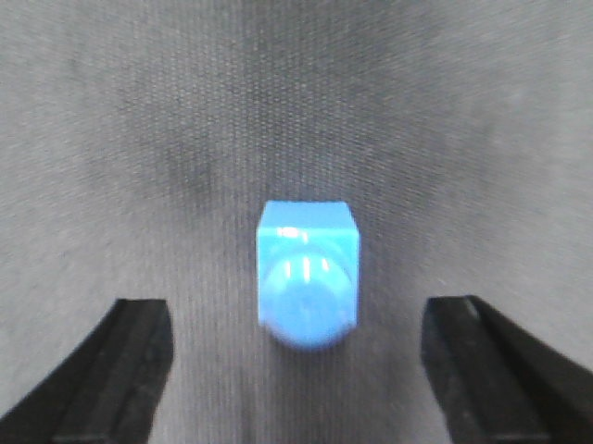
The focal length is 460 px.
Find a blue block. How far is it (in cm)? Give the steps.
Position in the image: (308, 240)
Endpoints: (258, 274), (358, 274)
Span in the image = 358 - 258 = 100 px
Real span ~ 3.0 cm
Depth = focal length * real span / span in the image = 460 * 3.0 / 100 = 13.8 cm
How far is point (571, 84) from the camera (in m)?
0.167
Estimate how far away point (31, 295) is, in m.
0.191
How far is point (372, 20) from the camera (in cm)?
16.5
